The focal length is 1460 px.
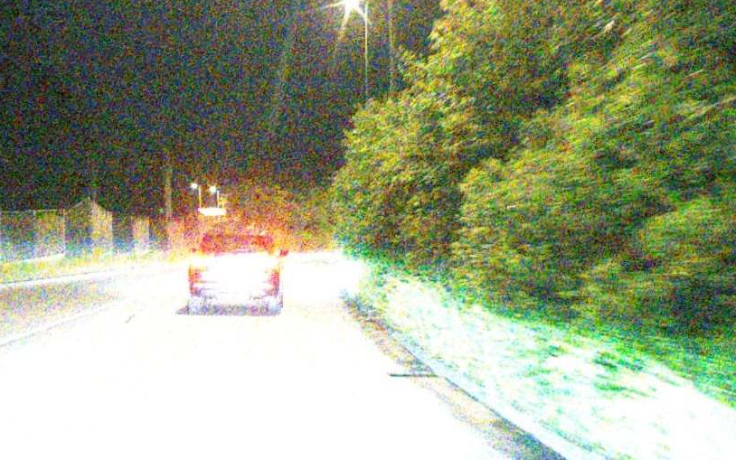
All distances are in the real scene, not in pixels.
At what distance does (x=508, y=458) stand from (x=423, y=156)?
1212cm

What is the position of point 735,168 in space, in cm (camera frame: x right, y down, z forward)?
(233, -38, 961)

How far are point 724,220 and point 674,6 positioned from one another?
6.76ft

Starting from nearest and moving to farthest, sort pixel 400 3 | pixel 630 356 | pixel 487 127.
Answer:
pixel 630 356 → pixel 487 127 → pixel 400 3

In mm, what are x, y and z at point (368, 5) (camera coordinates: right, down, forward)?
(3, -9492, 65037)

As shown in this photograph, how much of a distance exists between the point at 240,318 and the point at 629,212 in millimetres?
16548

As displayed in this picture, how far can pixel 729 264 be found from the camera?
9.00 m

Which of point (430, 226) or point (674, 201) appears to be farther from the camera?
point (430, 226)

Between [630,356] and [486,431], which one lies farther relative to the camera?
[486,431]

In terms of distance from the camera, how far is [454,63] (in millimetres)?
21266

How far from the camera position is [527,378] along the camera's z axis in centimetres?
1255

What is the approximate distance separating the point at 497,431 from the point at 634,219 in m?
2.02

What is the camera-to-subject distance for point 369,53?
65.0 metres

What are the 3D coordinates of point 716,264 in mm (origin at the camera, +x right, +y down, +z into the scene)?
(2092, 198, 9074)

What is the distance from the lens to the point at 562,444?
10.7 meters

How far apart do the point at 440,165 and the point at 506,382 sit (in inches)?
376

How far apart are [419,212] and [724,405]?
619 inches

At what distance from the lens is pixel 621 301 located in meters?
9.08

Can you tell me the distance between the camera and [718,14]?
35.2 feet

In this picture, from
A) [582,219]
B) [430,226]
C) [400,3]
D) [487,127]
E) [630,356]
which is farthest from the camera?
[400,3]

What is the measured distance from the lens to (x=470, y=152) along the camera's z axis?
19192mm

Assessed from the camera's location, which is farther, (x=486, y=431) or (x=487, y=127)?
(x=487, y=127)

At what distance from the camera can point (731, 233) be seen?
8.60 m
